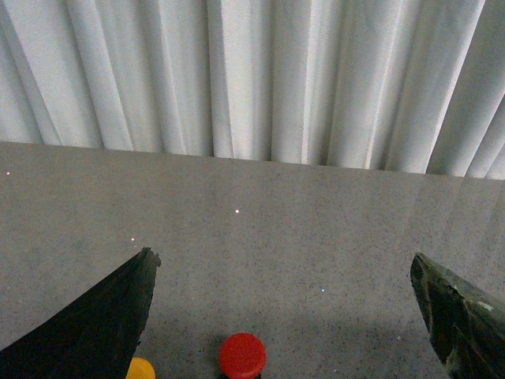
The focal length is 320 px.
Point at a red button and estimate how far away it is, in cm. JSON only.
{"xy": [242, 356], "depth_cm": 24.0}
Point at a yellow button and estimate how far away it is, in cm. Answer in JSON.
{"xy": [140, 368], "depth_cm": 23.3}
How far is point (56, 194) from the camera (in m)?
0.59
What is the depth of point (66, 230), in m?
0.49
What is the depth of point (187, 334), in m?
0.34
